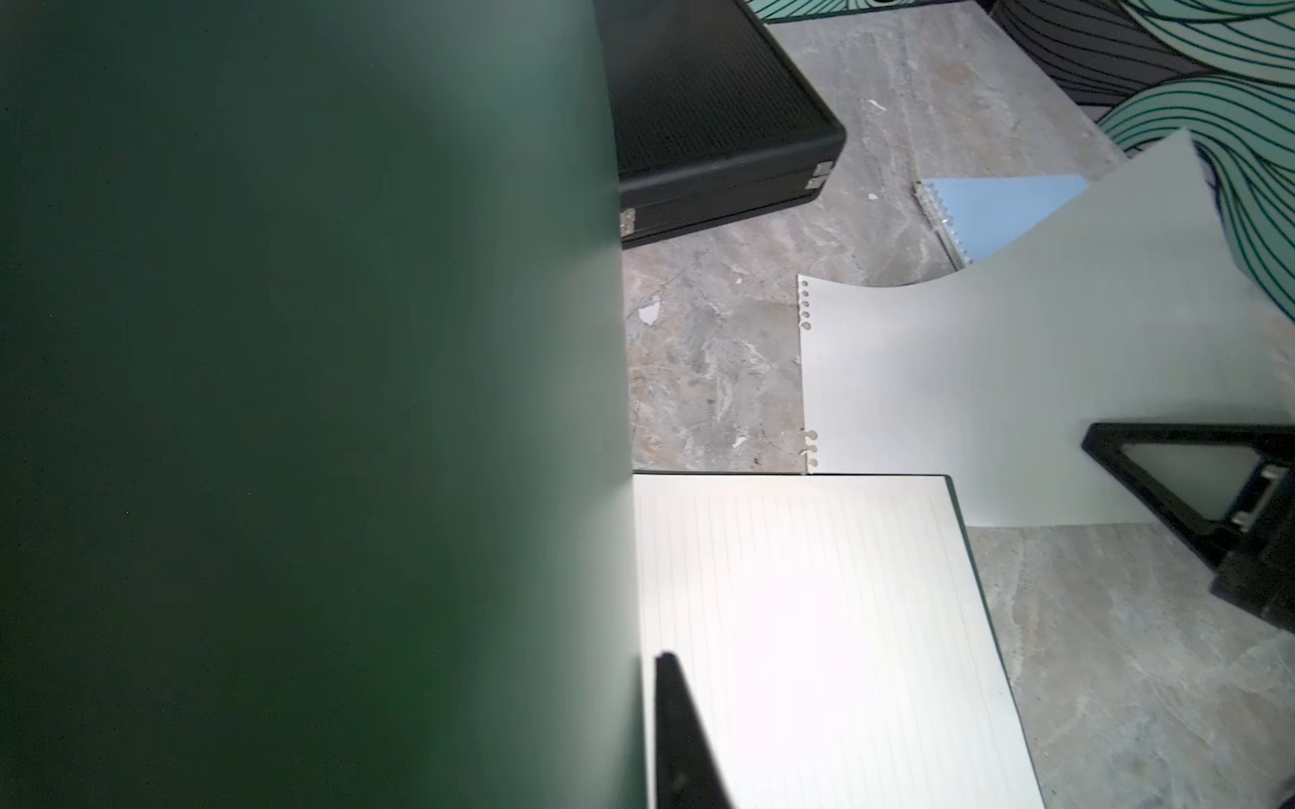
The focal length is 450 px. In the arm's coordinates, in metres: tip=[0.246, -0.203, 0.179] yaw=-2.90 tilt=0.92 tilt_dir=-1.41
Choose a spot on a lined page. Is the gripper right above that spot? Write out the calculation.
Lined page: pixel (811, 602)
Going straight down, the gripper lands at: (607, 655)
Error right in the image ≈ 0.121 m
Error up in the image ≈ 0.026 m
Image right, in the arm's axes = (cos(yaw), sin(yaw)) = (cos(-2.90), sin(-2.90)) = (-0.971, -0.239)
Image up, in the arm's axes = (-sin(yaw), cos(yaw)) = (0.239, -0.971)
Move = error right · image right + error up · image up = 0.121 · (-0.971, -0.239) + 0.026 · (0.239, -0.971) = (-0.111, -0.054) m
Goal = tip + move = (0.246, -0.203) + (-0.111, -0.054) = (0.135, -0.257) m
Length of the move = √((-0.111)² + (-0.054)²) = 0.123 m
Lined up (within 0.02 m)? 0.123 ≥ 0.02, so no
